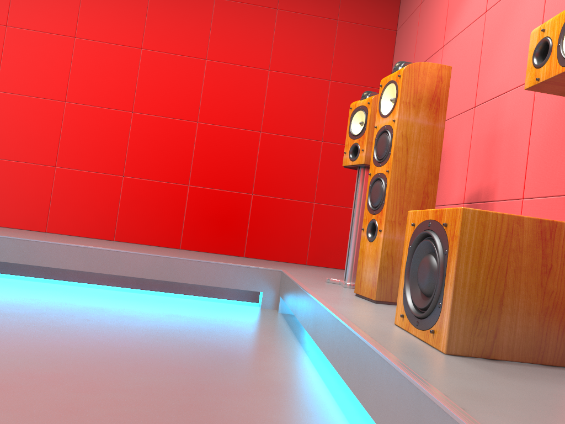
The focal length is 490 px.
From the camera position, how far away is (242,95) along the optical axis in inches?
152

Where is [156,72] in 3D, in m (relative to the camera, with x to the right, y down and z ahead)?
(-0.97, -1.08, 3.80)

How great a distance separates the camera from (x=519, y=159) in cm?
205

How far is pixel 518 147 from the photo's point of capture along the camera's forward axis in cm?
207

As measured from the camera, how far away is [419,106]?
2.06 m

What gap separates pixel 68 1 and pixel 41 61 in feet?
1.64

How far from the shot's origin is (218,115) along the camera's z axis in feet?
12.6

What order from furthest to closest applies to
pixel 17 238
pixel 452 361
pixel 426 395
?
pixel 17 238 → pixel 452 361 → pixel 426 395

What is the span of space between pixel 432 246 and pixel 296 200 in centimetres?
259

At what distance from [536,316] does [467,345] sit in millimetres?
194

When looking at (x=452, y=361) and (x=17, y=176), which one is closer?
(x=452, y=361)

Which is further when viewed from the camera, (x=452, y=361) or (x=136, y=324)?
(x=136, y=324)

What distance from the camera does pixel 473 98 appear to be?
8.32ft

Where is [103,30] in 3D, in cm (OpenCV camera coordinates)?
(-138, -140, 376)

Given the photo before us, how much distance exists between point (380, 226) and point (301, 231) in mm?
1874

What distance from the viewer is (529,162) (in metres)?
1.98

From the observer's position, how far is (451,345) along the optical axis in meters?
1.18

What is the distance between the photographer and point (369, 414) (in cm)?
113

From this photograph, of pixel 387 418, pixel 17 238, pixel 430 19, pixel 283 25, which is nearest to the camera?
pixel 387 418

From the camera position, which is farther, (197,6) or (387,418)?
(197,6)

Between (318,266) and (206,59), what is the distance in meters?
1.86

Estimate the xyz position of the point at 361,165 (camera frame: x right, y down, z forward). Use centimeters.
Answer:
(41, -24, 256)

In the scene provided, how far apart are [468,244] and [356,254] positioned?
142 cm
